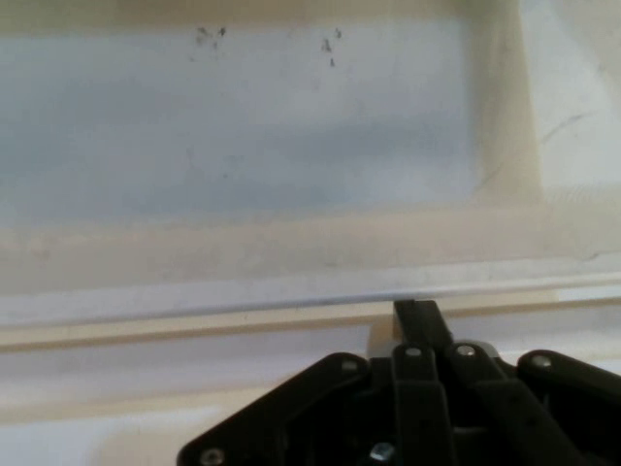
Is the surface at 384,200 less than 70 cm away from where the picture was taken? Answer in JSON.
Answer:
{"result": true}
does the surface at 474,208 exceed 20 cm in distance from the camera
Answer in JSON.
Answer:
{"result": true}
Say the depth of the surface at 398,184. (Unit: cm) Answer in JSON.
Answer:
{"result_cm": 33.9}
